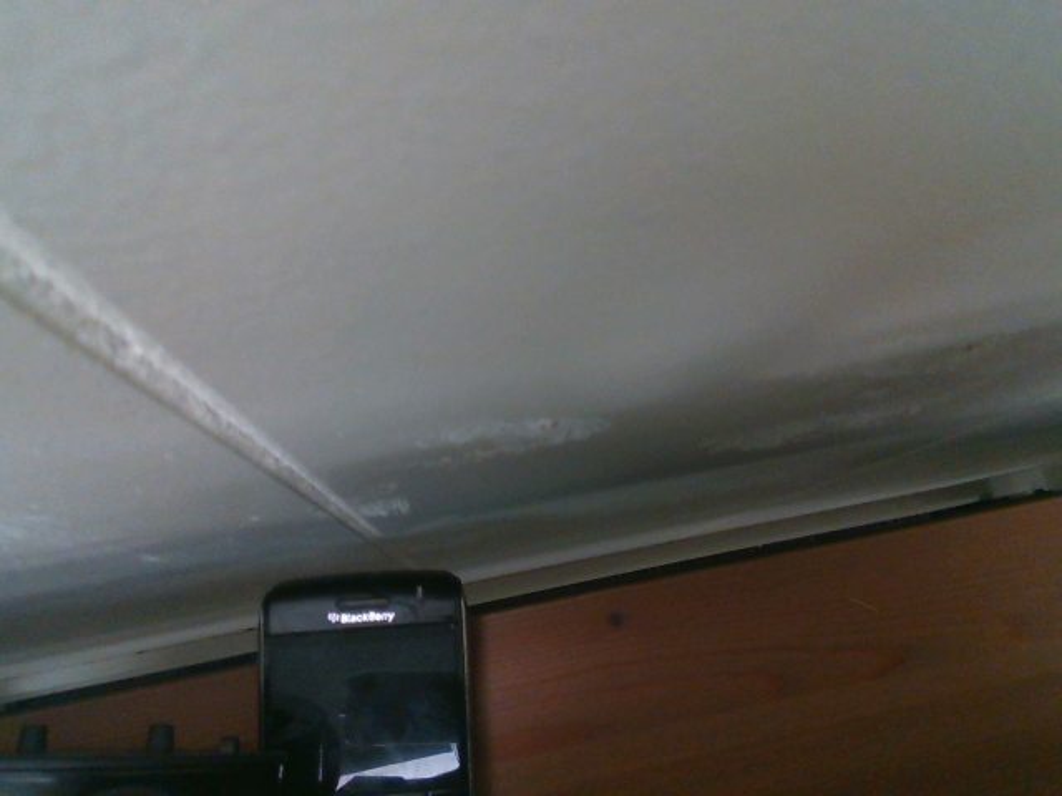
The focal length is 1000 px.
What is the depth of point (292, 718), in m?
0.28
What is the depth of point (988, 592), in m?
0.32
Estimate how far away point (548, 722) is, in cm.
29.7
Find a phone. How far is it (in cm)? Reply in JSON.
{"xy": [367, 713], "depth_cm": 28.0}
